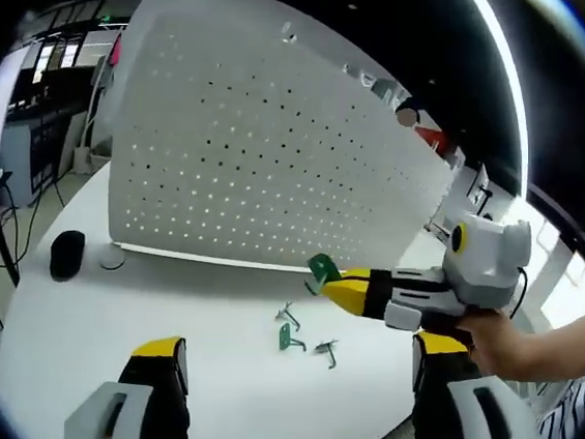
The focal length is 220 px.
Query: In this image, which is closer: pixel (405, 245) or pixel (269, 172)?
Result: Pixel (269, 172)
Query: In this image, which is closer: pixel (169, 173) or pixel (363, 130)?
Result: Pixel (169, 173)
Query: In this image, which is closer: pixel (305, 311) or pixel (237, 313)?
Result: Pixel (237, 313)
Query: How far is it from pixel (169, 173) over to pixel (363, 130)?
Result: 309mm
Query: Quick one: depth of pixel (149, 223)?
Result: 294mm
Query: Please give distance of pixel (149, 223) from pixel (305, 311).
Result: 305mm
Query: How far is pixel (405, 245) to pixel (269, 172)?
Result: 457mm
